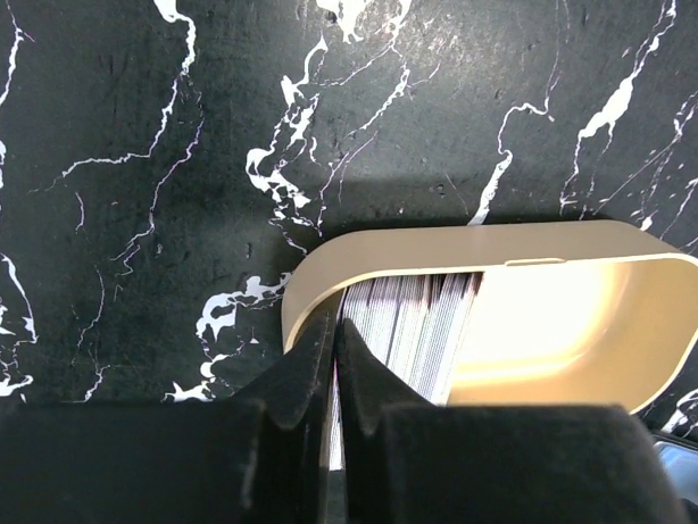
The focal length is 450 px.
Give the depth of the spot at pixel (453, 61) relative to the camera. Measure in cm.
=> Approximately 16.9 cm.
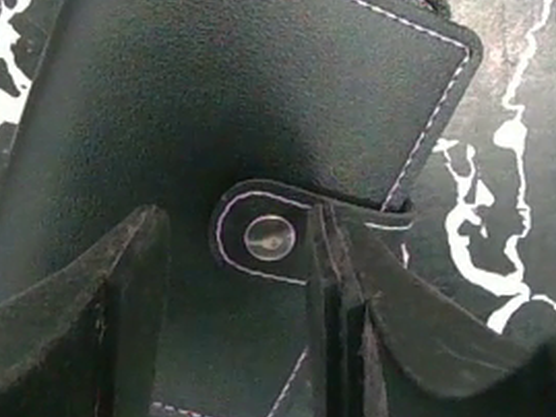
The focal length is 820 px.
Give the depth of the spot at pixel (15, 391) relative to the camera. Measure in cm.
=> Approximately 6.3 cm.
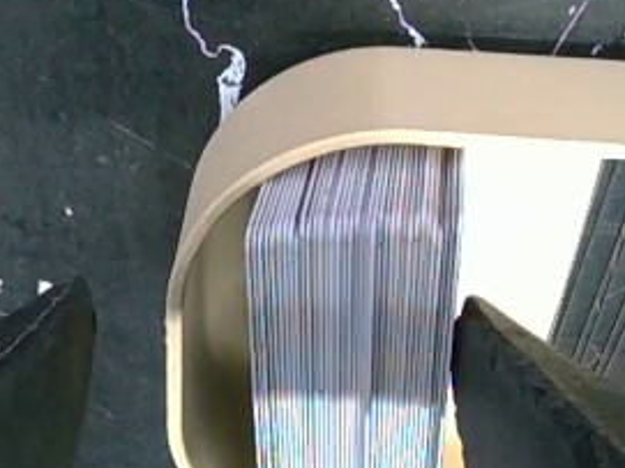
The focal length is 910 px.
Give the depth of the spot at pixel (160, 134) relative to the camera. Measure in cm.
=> Approximately 18.4 cm.
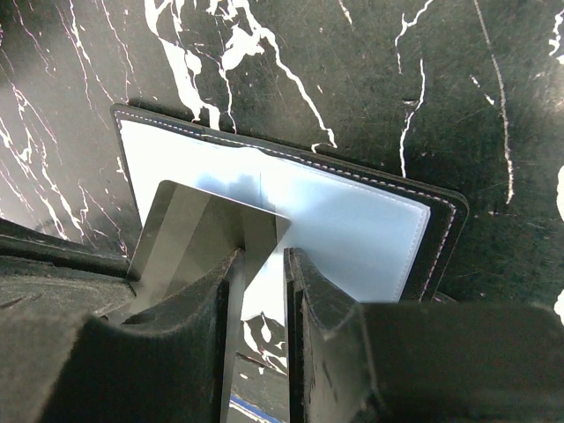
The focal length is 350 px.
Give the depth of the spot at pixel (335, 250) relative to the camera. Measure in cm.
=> Approximately 13.4 cm.
